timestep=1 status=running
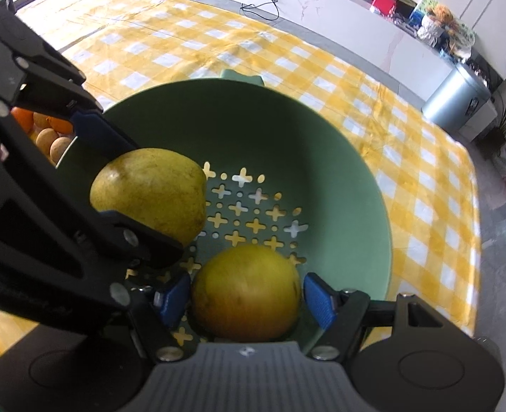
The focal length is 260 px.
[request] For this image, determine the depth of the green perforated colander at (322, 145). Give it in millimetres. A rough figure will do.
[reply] 185 millimetres, roughly.
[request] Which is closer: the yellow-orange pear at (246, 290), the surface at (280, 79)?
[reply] The yellow-orange pear at (246, 290) is closer to the camera.
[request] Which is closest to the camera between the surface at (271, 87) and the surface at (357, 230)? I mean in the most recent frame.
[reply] The surface at (357, 230) is the nearer one.
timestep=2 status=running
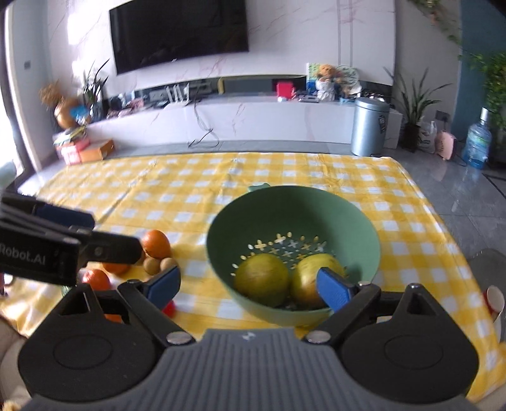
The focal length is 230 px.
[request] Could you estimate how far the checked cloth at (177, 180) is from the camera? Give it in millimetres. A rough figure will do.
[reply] 535 millimetres, roughly.
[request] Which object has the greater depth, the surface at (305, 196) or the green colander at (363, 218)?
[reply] The surface at (305, 196) is farther.
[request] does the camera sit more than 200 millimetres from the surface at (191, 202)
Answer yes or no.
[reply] yes
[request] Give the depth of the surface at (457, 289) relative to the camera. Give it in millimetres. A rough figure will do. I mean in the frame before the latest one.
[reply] It's roughly 236 millimetres from the lens.
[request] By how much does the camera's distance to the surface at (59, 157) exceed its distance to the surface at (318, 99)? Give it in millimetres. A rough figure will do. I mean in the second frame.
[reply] by 434 millimetres
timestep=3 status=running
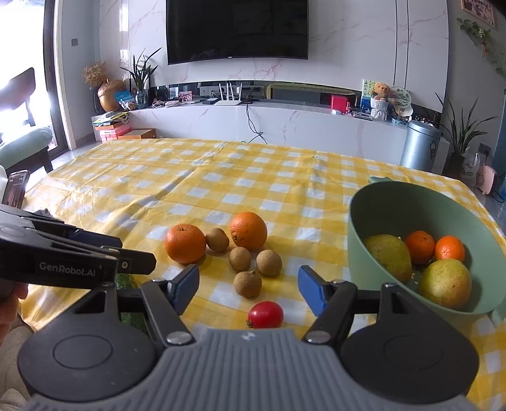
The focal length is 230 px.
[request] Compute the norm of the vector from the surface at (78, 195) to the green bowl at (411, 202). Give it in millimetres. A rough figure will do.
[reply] Best guess: 581 millimetres.
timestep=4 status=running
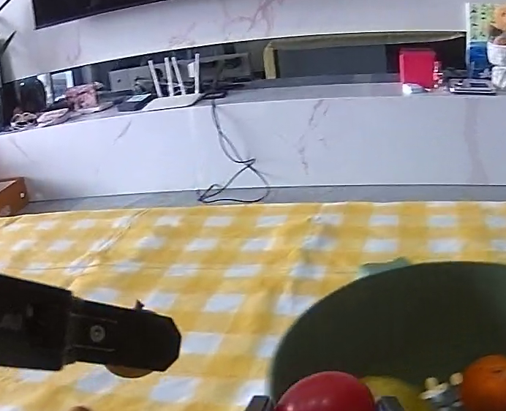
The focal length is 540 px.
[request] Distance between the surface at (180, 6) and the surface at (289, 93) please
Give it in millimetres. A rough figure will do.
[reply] About 576 millimetres.
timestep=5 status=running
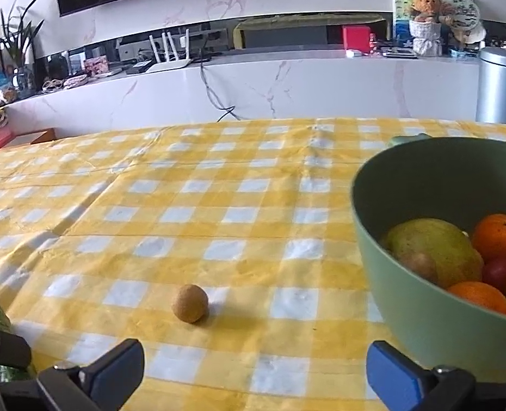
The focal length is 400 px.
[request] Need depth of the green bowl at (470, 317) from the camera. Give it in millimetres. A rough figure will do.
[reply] Around 136 millimetres.
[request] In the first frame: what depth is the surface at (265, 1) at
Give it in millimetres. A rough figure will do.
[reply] Maybe 1280 millimetres.
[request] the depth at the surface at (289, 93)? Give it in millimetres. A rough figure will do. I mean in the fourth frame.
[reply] About 1868 millimetres.
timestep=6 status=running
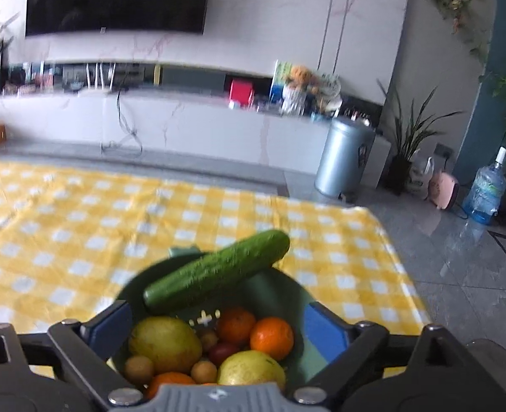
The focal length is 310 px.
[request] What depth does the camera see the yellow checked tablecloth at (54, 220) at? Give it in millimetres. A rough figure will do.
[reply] The depth is 440 millimetres.
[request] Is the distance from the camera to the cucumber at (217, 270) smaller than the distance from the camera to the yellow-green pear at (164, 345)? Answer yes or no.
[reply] no
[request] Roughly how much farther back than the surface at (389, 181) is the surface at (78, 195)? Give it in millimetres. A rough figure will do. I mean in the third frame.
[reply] The gap is 149 millimetres.
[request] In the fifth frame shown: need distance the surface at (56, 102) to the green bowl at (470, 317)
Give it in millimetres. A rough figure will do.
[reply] 2189 millimetres
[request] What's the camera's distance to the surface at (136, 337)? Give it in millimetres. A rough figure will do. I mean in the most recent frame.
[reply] I'd say 245 millimetres.
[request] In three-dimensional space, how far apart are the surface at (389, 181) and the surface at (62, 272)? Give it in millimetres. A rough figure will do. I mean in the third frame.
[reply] Close to 316 millimetres.
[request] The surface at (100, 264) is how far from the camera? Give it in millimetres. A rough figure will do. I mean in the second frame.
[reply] Estimated at 336 millimetres.
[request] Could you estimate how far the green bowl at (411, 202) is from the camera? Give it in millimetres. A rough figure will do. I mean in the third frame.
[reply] It's about 254 millimetres away.
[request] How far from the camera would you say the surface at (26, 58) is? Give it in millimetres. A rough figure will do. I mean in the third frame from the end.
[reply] Estimated at 2260 millimetres.
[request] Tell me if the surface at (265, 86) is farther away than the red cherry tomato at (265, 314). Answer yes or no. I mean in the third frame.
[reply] yes
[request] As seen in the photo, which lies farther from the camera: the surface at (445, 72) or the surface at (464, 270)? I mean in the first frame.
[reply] My answer is the surface at (445, 72).
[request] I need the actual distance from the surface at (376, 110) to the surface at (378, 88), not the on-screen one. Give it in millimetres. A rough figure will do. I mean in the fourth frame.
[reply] That's roughly 116 millimetres.
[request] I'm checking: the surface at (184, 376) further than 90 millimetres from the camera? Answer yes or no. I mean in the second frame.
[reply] no
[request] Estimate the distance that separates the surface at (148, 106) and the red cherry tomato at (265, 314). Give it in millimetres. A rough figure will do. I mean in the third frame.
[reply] Around 2367 millimetres.
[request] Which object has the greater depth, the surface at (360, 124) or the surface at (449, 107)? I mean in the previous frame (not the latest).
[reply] That would be the surface at (449, 107).
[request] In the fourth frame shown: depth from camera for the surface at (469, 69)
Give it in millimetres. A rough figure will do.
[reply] I'd estimate 1809 millimetres.
